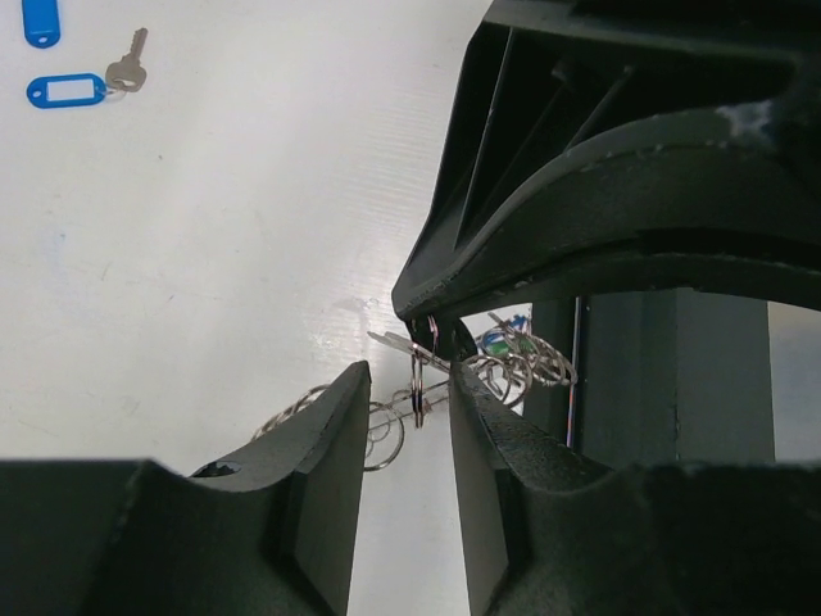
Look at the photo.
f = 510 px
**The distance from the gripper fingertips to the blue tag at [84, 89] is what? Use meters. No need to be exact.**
0.34 meters

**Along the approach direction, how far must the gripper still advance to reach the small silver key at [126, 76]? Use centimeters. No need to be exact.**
26 centimeters

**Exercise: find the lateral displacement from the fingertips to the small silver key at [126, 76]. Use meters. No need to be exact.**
0.20 meters left

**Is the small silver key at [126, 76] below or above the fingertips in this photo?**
above

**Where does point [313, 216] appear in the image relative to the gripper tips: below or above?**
above

